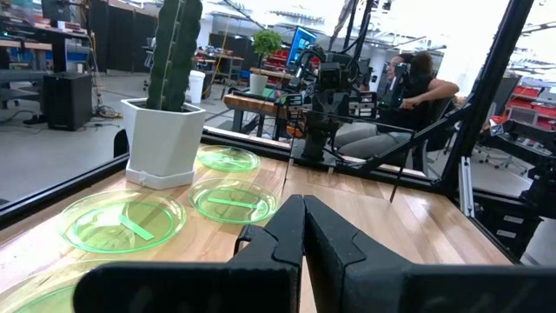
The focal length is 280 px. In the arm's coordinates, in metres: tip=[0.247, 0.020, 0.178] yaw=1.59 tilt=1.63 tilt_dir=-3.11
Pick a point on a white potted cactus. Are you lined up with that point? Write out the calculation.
White potted cactus: at (162, 121)
Where the gripper would land, going straight down: below the picture
Offset right in the picture ≈ -0.201 m
Offset up in the picture ≈ 0.364 m
Picture right, in the arm's axes = (cos(yaw), sin(yaw)) = (cos(1.59), sin(1.59)) = (-0.019, 1.000)
Picture up, in the arm's axes = (-sin(yaw), cos(yaw)) = (-1.000, -0.019)
Move = offset right · picture right + offset up · picture up = -0.201 · (-0.019, 1.000) + 0.364 · (-1.000, -0.019) = (-0.360, -0.208) m
Goal = tip + move = (0.247, 0.020) + (-0.360, -0.208) = (-0.113, -0.188) m
Distance to move = √((-0.360)² + (-0.208)²) = 0.416 m
Lined up (within 0.02 m)? 0.416 ≥ 0.02, so no
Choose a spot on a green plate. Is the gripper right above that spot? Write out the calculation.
Green plate: at (230, 200)
Where the gripper would land, going straight down: below the picture
Offset right in the picture ≈ -0.074 m
Offset up in the picture ≈ 0.372 m
Picture right, in the arm's axes = (cos(yaw), sin(yaw)) = (cos(1.59), sin(1.59)) = (-0.019, 1.000)
Picture up, in the arm's axes = (-sin(yaw), cos(yaw)) = (-1.000, -0.019)
Move = offset right · picture right + offset up · picture up = -0.074 · (-0.019, 1.000) + 0.372 · (-1.000, -0.019) = (-0.371, -0.081) m
Goal = tip + move = (0.247, 0.020) + (-0.371, -0.081) = (-0.124, -0.061) m
Distance to move = √((-0.371)² + (-0.081)²) = 0.380 m
Lined up (within 0.02 m)? 0.380 ≥ 0.02, so no
